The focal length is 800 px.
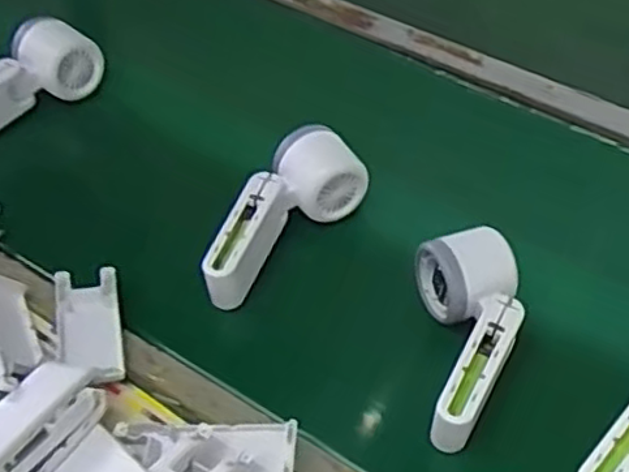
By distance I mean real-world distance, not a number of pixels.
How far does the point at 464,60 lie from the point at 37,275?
1.431ft

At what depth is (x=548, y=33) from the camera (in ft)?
2.685

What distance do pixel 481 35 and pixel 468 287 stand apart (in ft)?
1.276

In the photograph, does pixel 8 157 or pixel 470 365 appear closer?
pixel 470 365

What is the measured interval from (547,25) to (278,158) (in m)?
0.378

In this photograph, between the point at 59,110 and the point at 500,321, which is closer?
the point at 500,321

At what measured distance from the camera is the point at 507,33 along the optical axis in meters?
0.823

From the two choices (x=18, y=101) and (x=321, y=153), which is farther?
(x=18, y=101)

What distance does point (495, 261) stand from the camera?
1.742ft

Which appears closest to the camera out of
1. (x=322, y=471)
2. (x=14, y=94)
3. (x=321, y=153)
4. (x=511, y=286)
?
(x=322, y=471)

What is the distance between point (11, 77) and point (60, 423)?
376 mm

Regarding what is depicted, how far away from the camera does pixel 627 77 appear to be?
764mm

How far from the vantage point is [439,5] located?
86.7 centimetres

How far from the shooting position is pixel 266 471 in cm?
44.8

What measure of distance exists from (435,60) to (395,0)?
5.33 inches

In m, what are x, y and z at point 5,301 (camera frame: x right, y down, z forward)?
(-0.199, 0.044, 0.543)

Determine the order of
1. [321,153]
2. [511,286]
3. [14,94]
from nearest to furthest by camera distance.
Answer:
[511,286]
[321,153]
[14,94]

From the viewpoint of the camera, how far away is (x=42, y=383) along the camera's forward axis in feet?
1.555

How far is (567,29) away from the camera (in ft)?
2.702

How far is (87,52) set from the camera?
0.758 metres

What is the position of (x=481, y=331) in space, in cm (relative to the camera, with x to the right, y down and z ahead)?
(10.6, 6.1, 49.6)

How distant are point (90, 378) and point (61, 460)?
5.3cm

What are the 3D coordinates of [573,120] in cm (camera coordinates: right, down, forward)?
(23.4, -10.4, 70.9)
